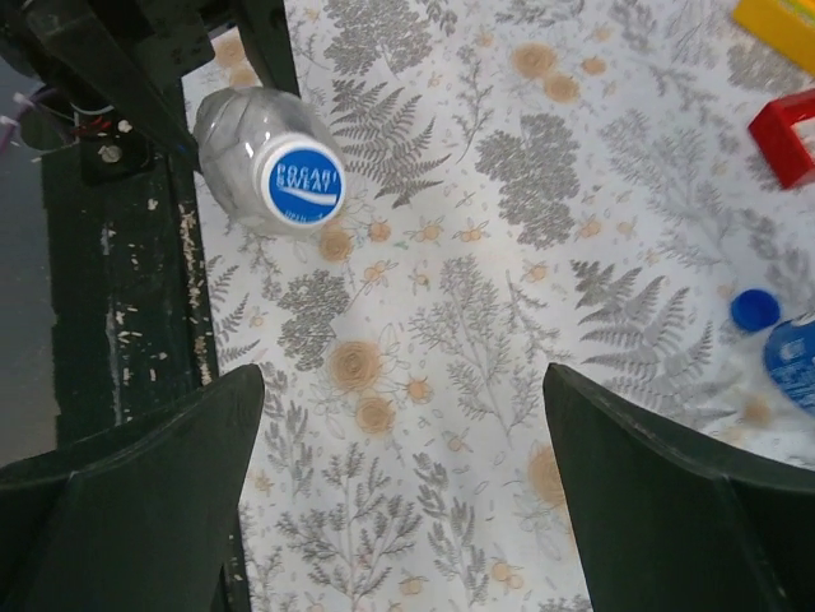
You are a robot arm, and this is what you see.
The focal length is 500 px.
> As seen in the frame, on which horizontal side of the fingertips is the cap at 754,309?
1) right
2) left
1
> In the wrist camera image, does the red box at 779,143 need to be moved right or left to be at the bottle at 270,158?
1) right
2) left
2
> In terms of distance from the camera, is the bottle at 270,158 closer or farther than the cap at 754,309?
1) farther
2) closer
2
